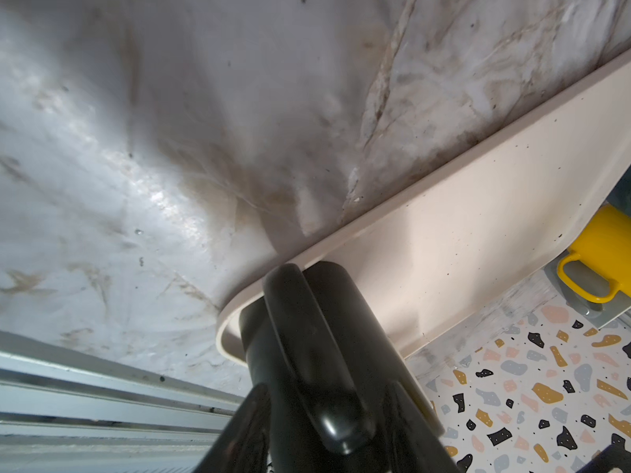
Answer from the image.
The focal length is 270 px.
From the fingertips, how far forward (along the gripper axis) is the yellow cup located at (616, 248)? Tell me briefly.
Roughly 22.4 cm ahead of the tips.
Left of the end effector or right of it, where's the yellow cup located at (616, 248)? Answer in a sentence.
That's right.
